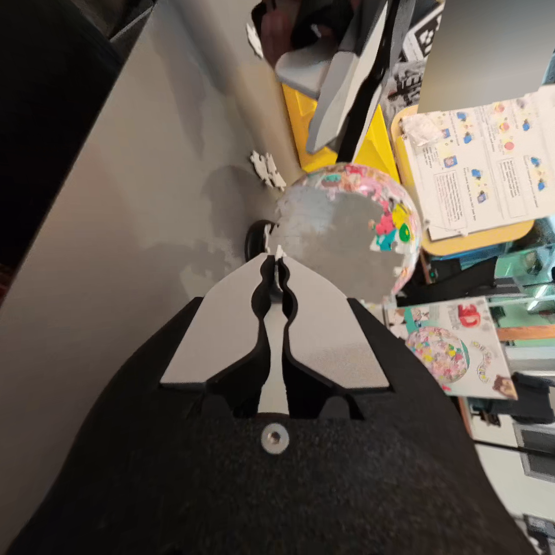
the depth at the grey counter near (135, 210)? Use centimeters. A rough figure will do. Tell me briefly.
14 cm, roughly.
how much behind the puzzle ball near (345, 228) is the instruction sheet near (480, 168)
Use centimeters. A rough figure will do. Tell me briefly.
It's 35 cm farther away.
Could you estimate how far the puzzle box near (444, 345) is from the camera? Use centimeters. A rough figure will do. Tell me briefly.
That's 50 cm.
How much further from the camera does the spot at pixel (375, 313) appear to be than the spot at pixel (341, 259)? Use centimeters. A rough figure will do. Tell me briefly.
Depth difference is 34 cm.
